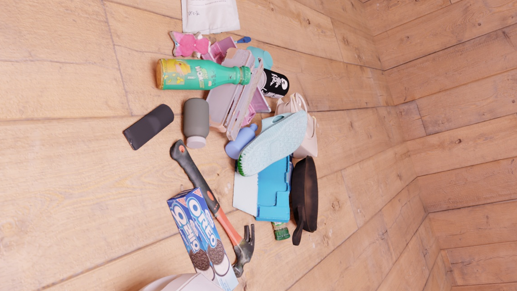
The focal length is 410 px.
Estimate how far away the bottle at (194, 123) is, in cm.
94.4
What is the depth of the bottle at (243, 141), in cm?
108.9
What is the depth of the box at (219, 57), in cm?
111.3
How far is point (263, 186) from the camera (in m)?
1.092
